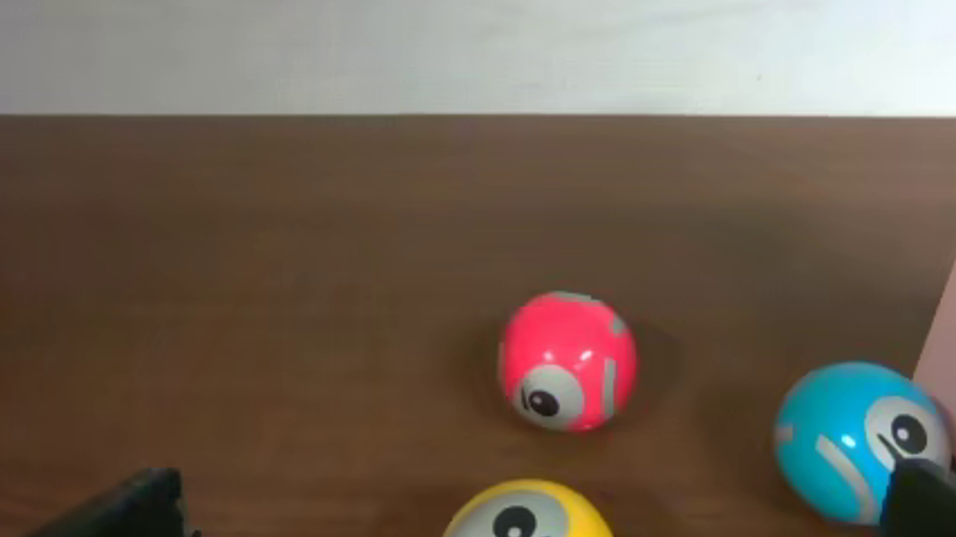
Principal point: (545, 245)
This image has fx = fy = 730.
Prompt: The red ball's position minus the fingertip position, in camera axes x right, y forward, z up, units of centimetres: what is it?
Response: 1.1, 19.6, -0.7

